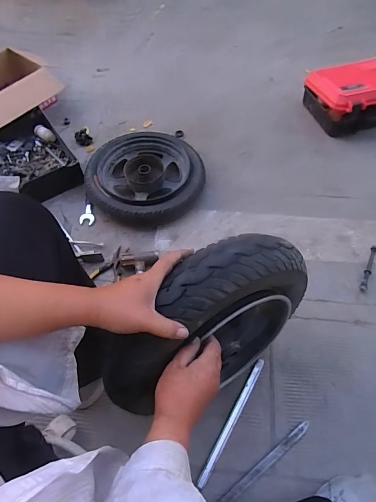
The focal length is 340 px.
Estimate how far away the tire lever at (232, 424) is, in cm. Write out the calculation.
Opposite edges: (262, 359), (197, 489)
Physical size ~ 29.9 cm
Apparent size = sqrt((262 - 197)**2 + (489 - 359)**2) = 145 px
Depth = focal length * physical size / apparent size = 340 * 29.9 / 145 = 70.1 cm
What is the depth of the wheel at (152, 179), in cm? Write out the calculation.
Opposite edges: (84, 177), (206, 177)
Physical size ~ 36.6 cm
Apparent size = 206 - 84 = 122 px
Depth = focal length * physical size / apparent size = 340 * 36.6 / 122 = 102.0 cm
